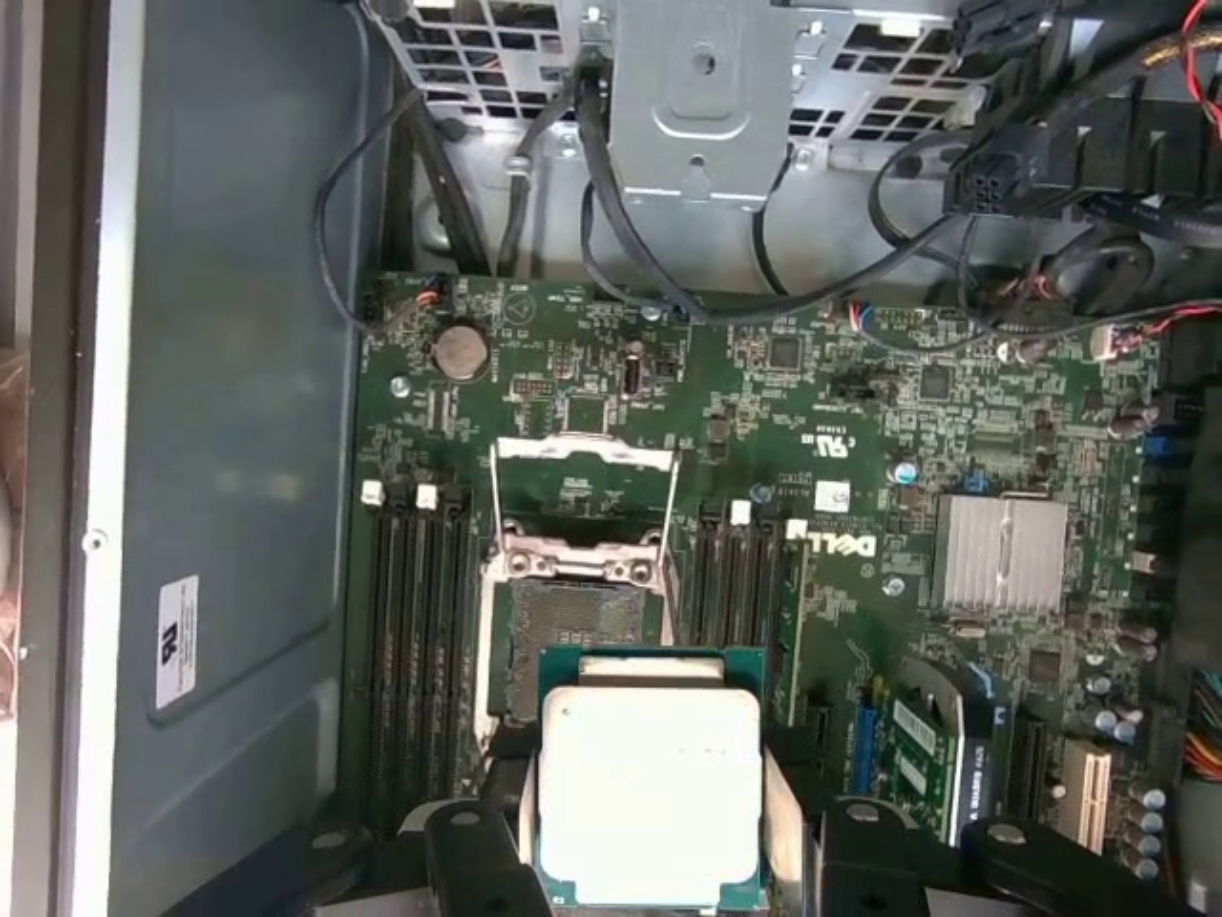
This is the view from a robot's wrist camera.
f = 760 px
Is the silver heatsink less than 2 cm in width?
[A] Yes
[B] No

[B] No

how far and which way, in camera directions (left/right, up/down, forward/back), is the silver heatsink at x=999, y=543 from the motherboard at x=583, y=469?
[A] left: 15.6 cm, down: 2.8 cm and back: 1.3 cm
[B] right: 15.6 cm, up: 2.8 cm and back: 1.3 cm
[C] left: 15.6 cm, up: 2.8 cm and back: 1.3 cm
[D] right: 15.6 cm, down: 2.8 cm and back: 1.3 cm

[D] right: 15.6 cm, down: 2.8 cm and back: 1.3 cm

